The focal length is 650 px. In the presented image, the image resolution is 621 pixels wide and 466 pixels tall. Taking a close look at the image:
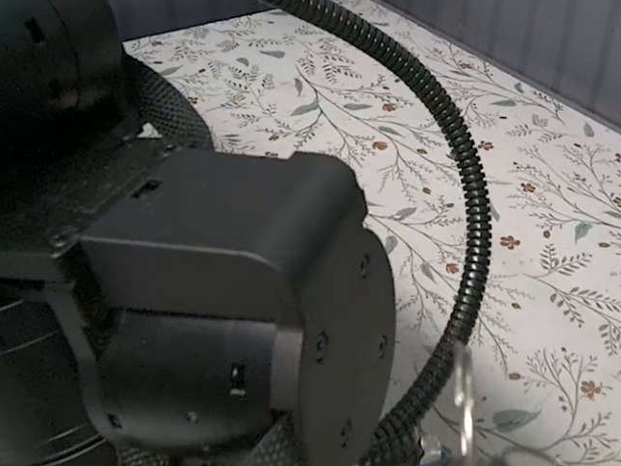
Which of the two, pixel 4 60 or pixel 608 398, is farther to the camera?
pixel 608 398

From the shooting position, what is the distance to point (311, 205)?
0.518ft

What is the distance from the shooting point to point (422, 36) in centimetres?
84.1

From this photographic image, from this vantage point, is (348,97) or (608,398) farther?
(348,97)

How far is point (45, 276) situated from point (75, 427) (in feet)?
0.200

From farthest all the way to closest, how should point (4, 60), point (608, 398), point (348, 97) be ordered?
point (348, 97)
point (608, 398)
point (4, 60)

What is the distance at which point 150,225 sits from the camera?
160 millimetres

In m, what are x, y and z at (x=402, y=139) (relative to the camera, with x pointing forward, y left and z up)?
(0.649, -0.095, 0.089)

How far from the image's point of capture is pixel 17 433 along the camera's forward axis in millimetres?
204

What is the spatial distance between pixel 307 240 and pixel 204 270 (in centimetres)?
2.2

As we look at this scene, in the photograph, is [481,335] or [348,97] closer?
[481,335]

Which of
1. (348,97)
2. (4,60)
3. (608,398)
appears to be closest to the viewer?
(4,60)

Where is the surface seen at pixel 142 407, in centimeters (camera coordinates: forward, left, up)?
(16.5, 3.4, -3.5)

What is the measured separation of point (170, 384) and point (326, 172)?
56 millimetres

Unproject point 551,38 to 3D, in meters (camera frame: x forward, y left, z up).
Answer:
(0.742, -0.298, 0.225)

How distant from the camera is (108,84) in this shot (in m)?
0.198

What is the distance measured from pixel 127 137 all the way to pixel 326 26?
65mm

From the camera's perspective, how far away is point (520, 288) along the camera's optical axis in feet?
1.602

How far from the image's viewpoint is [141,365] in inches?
6.48

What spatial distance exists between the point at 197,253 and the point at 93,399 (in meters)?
0.047

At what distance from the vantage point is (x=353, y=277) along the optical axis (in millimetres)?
169

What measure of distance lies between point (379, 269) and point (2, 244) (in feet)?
0.285

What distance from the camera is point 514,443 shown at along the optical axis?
0.397 meters
